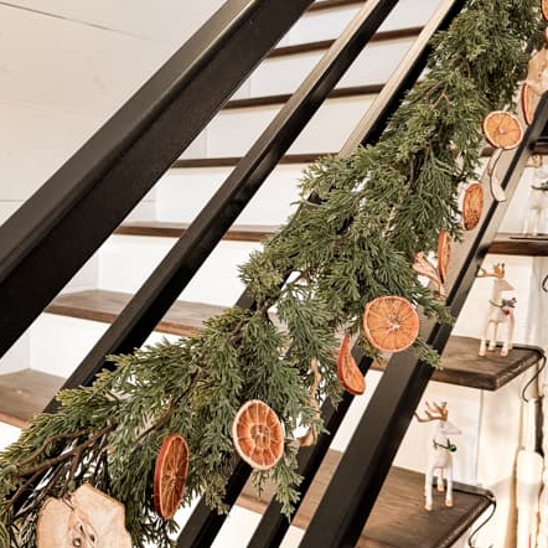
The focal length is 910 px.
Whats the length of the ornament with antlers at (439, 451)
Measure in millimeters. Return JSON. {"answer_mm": 137}
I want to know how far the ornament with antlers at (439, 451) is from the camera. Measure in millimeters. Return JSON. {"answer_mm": 1160}
